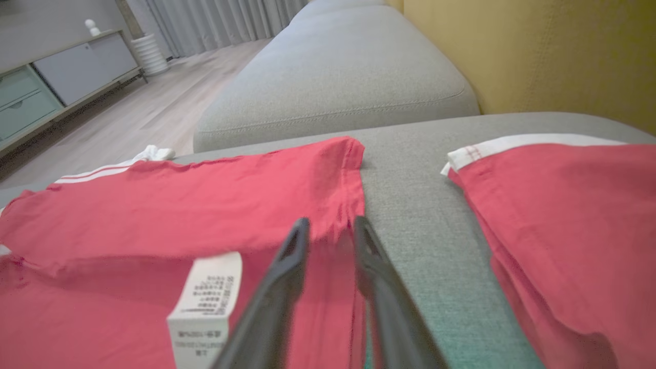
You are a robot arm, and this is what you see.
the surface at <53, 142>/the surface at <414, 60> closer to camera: The surface at <414, 60>
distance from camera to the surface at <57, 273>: 17 cm
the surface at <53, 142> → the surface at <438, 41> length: 248 cm
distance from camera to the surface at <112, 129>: 163 cm
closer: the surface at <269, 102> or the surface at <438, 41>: The surface at <269, 102>
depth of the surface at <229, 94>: 54 cm
